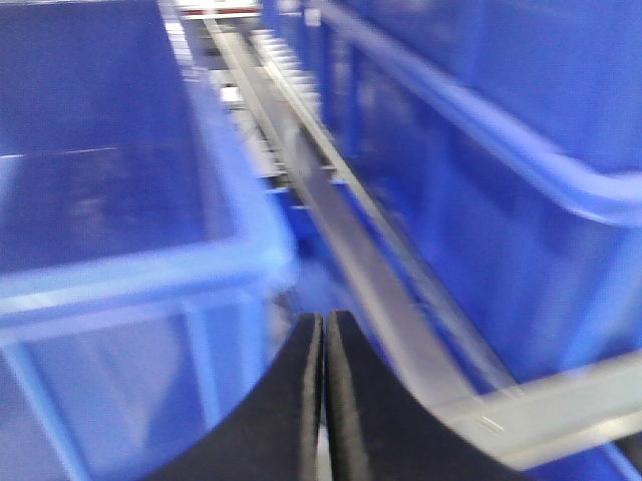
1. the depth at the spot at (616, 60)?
about 24.8 centimetres
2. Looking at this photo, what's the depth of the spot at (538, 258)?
about 30.0 centimetres
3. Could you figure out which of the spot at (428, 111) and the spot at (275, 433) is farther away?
the spot at (428, 111)
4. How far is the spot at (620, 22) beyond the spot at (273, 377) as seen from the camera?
about 15.4 centimetres
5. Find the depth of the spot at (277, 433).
about 6.9 centimetres
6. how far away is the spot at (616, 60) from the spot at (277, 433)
about 26.0 centimetres
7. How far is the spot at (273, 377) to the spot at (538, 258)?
about 25.5 centimetres
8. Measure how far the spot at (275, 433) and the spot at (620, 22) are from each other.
about 26.1 centimetres
